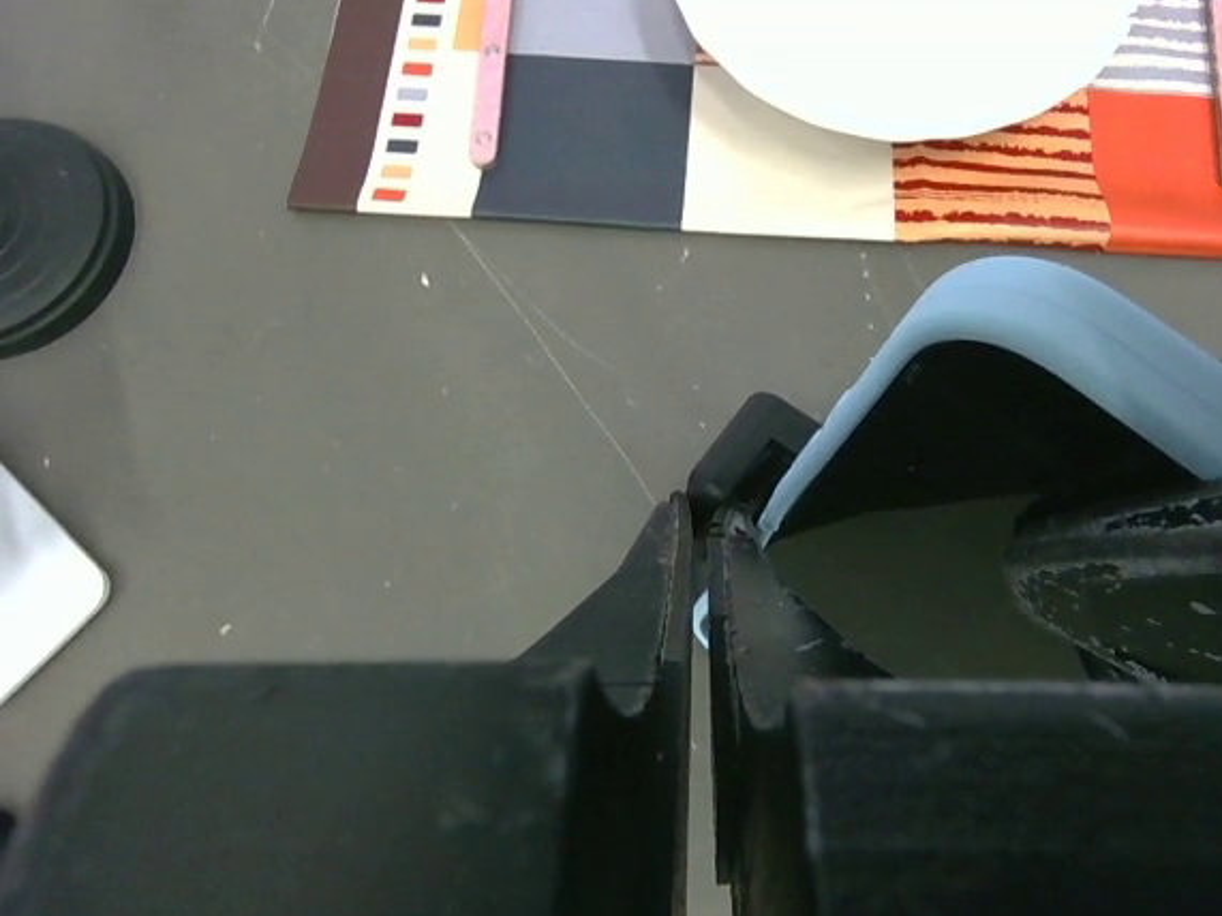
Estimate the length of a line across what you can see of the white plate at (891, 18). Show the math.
True size ≈ 18.8 cm
Edges: (685, 18), (1128, 18)
Size in the image = 1128 - 685 = 443 px
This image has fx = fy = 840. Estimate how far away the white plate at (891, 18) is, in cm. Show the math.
Distance = focal length × true size / size in the image = 840 × 18.8 / 443 = 35.6 cm
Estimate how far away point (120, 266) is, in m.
0.361
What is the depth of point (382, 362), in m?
0.351
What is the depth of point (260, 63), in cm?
39.4
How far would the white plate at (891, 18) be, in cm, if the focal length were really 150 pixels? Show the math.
Distance = focal length × true size / size in the image = 150 × 18.8 / 443 = 6.4 cm
